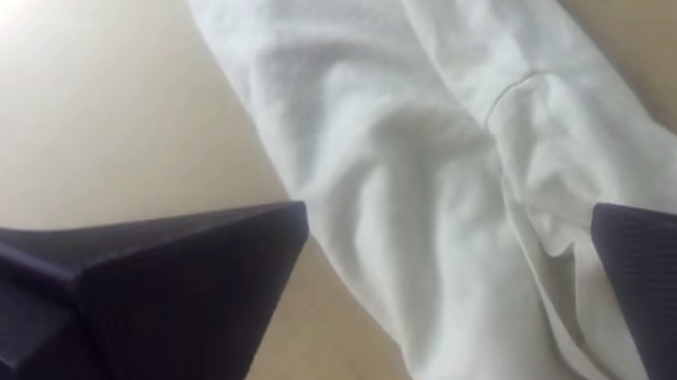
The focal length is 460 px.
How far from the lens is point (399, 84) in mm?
156

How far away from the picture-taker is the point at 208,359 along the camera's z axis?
7.8 cm

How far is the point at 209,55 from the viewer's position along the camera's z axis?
0.686 feet

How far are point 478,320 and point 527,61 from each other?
3.44 inches

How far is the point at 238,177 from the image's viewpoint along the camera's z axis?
7.89 inches

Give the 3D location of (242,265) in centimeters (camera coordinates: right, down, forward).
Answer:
(-1.9, 1.5, 8.7)

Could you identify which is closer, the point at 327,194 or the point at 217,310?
the point at 217,310

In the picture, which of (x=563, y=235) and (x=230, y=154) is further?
(x=230, y=154)

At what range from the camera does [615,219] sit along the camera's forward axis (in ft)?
0.279

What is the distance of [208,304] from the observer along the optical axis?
7.7 cm

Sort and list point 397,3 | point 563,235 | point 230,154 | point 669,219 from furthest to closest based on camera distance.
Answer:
point 230,154, point 397,3, point 563,235, point 669,219

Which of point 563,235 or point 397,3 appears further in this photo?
point 397,3

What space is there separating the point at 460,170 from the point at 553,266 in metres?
0.044

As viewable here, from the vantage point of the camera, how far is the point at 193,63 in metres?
0.211

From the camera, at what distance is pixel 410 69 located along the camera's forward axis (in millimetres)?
163

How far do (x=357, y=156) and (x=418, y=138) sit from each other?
0.069 ft

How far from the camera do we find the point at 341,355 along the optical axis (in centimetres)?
18.6

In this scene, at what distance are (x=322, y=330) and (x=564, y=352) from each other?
98 mm

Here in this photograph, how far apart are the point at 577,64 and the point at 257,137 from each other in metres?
0.135

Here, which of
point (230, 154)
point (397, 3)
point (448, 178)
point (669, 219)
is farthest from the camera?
point (230, 154)

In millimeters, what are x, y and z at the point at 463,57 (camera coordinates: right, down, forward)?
(44, -47, 153)

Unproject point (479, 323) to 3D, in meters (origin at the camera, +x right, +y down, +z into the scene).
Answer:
(0.041, 0.043, 0.133)

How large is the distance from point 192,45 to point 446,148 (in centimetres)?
13.8
